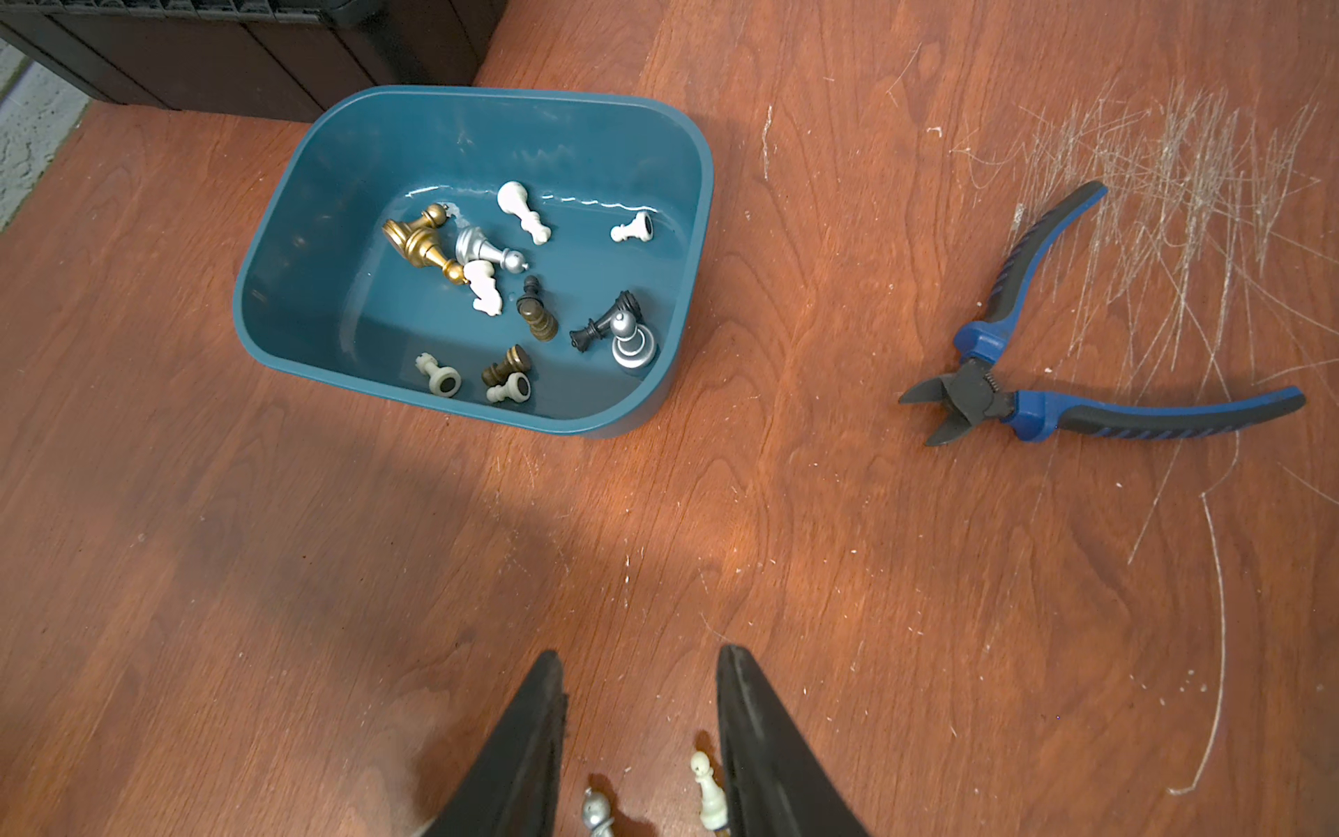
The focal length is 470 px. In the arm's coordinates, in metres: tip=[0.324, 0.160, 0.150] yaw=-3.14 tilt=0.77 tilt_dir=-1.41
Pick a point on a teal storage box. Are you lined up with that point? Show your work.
Teal storage box: pixel (337, 312)
Where the gripper would land if lowered straight down: (694, 614)
Error right in the image ≈ -0.227 m
Error up in the image ≈ 0.164 m
Image right, in the arm's axes = (cos(yaw), sin(yaw)) = (cos(-3.14), sin(-3.14)) = (-1.000, -0.002)
Image up, in the arm's axes = (-sin(yaw), cos(yaw)) = (0.002, -1.000)
Move = error right · image right + error up · image up = -0.227 · (-1.000, -0.002) + 0.164 · (0.002, -1.000) = (0.227, -0.164) m
Target = tip + move = (0.324, 0.160) + (0.227, -0.164) = (0.551, -0.004) m
Distance to move = √(0.227² + (-0.164)²) = 0.280 m
Lined up (within 0.02 m)? 0.280 ≥ 0.02, so no
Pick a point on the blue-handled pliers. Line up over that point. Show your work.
Blue-handled pliers: pixel (1039, 413)
Where the gripper would land if lowered straight down: (694, 614)
Error right in the image ≈ 0.153 m
Error up in the image ≈ 0.081 m
Image right, in the arm's axes = (cos(yaw), sin(yaw)) = (cos(-3.14), sin(-3.14)) = (-1.000, -0.002)
Image up, in the arm's axes = (-sin(yaw), cos(yaw)) = (0.002, -1.000)
Move = error right · image right + error up · image up = 0.153 · (-1.000, -0.002) + 0.081 · (0.002, -1.000) = (-0.153, -0.081) m
Target = tip + move = (0.324, 0.160) + (-0.153, -0.081) = (0.171, 0.079) m
Distance to move = √((-0.153)² + (-0.081)²) = 0.173 m
Already lined up (within 0.02 m)? 0.173 ≥ 0.02, so no
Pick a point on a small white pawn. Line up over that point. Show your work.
Small white pawn: pixel (481, 280)
Where the gripper would land if lowered straight down: (694, 614)
Error right in the image ≈ -0.126 m
Error up in the image ≈ 0.174 m
Image right, in the arm's axes = (cos(yaw), sin(yaw)) = (cos(-3.14), sin(-3.14)) = (-1.000, -0.002)
Image up, in the arm's axes = (-sin(yaw), cos(yaw)) = (0.002, -1.000)
Move = error right · image right + error up · image up = -0.126 · (-1.000, -0.002) + 0.174 · (0.002, -1.000) = (0.126, -0.174) m
Target = tip + move = (0.324, 0.160) + (0.126, -0.174) = (0.450, -0.014) m
Distance to move = √(0.126² + (-0.174)²) = 0.215 m
Already lined up (within 0.02 m)? 0.215 ≥ 0.02, so no
